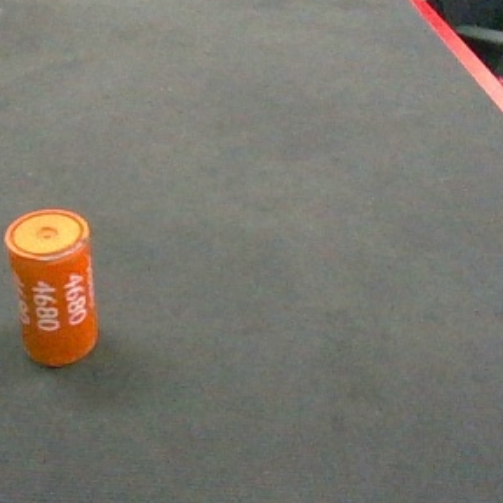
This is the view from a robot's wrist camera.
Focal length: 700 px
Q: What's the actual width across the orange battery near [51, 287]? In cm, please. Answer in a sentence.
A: Measured across, the orange battery near [51, 287] comes to 4.2 centimeters.
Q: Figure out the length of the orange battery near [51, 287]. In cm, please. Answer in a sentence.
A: From one end to the other, the orange battery near [51, 287] is roughly 9.0 centimeters.
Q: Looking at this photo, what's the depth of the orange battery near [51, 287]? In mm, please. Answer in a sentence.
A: The orange battery near [51, 287] has a depth from the camera of 377 millimeters.
